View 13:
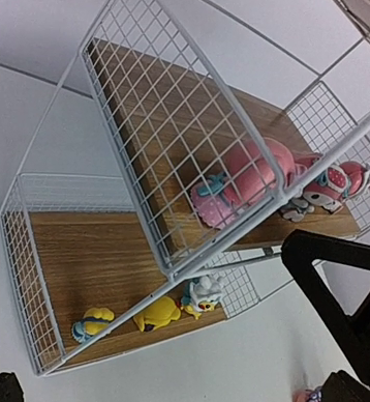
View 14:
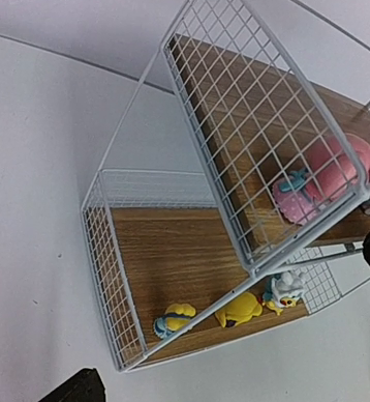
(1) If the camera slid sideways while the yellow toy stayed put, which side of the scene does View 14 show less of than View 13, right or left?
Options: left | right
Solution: right
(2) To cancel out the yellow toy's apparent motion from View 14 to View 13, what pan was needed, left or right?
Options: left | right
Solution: left
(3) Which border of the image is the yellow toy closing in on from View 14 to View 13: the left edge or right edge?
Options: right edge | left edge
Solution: left edge
